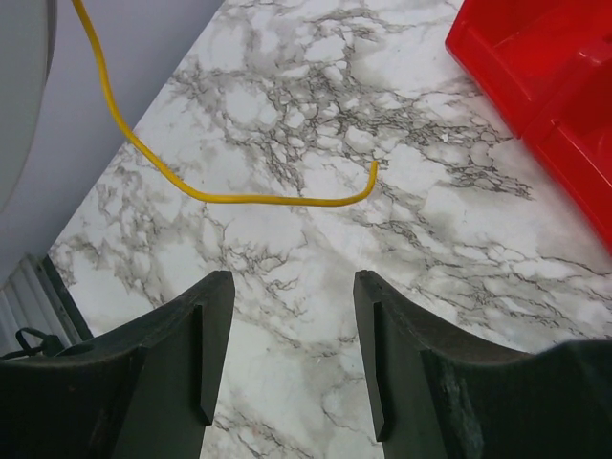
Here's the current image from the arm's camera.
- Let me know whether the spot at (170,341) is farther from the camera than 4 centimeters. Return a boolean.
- True
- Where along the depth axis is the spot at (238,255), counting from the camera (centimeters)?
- 40.2 centimeters
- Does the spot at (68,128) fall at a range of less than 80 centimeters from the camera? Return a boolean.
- True
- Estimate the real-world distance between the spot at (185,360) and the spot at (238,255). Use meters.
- 0.313 meters
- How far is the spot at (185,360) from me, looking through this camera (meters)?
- 0.092 meters
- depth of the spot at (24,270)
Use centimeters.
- 60.6 centimeters
